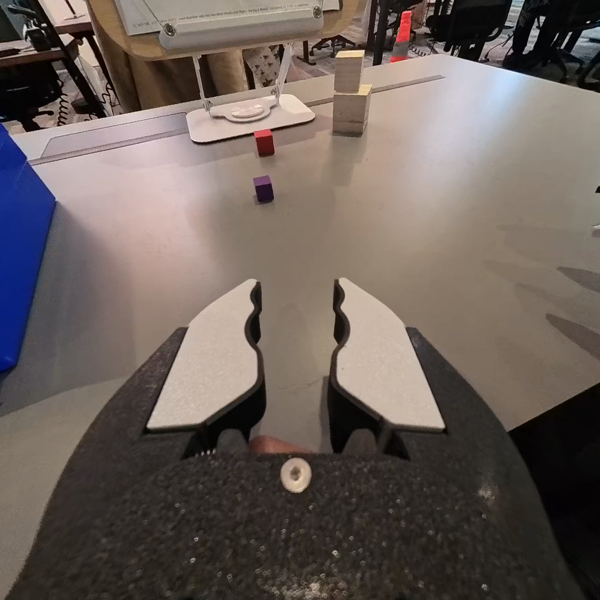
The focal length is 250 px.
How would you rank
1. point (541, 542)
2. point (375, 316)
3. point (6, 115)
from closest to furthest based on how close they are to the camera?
1. point (541, 542)
2. point (375, 316)
3. point (6, 115)

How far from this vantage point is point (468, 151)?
354 millimetres

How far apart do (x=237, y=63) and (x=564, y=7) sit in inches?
125.16

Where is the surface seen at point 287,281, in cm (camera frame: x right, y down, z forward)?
(-1.2, -1.7, 23.3)

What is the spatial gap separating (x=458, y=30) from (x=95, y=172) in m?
3.147

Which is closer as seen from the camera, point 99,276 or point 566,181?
point 99,276

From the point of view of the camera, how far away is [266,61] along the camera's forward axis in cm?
190.7

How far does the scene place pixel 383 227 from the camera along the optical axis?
0.882 ft

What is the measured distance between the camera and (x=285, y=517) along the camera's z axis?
1.72 inches

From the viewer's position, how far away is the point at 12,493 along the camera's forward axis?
147mm

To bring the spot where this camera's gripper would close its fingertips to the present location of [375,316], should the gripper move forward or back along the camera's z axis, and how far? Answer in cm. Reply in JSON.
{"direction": "back", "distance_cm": 4.5}

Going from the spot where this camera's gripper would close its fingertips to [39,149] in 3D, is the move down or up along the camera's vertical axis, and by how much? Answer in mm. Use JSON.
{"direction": "up", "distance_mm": 261}

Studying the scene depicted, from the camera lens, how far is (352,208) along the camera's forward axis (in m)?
0.293

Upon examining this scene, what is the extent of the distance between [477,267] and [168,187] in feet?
1.254

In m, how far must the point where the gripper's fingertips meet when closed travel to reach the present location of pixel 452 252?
0.181

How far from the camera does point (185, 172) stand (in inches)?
14.57

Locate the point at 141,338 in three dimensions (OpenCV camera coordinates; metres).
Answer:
(-0.130, 0.032, 0.205)

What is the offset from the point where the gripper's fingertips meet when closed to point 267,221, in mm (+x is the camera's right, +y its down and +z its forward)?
(-36, -80, 145)

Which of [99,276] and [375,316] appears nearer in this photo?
[375,316]

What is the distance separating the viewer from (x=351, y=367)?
76 millimetres

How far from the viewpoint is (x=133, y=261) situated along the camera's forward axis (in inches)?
10.31

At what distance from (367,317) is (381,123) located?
46.6 cm

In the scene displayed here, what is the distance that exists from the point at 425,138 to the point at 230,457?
482mm

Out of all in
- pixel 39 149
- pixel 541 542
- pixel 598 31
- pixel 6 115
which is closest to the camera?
pixel 541 542

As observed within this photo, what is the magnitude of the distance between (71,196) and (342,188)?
1.212ft

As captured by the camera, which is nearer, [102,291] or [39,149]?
[102,291]

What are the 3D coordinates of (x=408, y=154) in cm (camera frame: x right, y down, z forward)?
(15.6, -20.8, 36.0)
